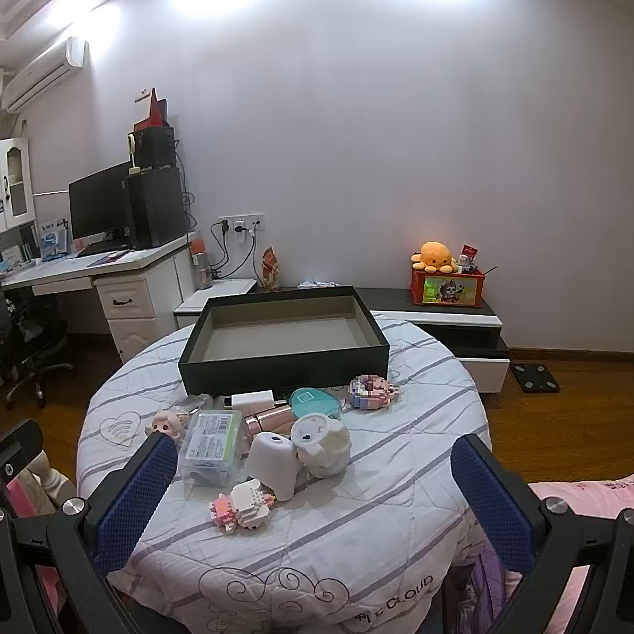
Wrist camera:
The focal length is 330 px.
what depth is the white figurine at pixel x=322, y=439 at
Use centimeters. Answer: around 27.7 centimeters
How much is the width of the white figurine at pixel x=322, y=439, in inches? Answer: around 2.0 inches
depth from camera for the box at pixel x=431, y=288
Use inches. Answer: around 54.6 inches
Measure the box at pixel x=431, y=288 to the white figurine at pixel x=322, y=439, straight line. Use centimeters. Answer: around 127.0 centimeters
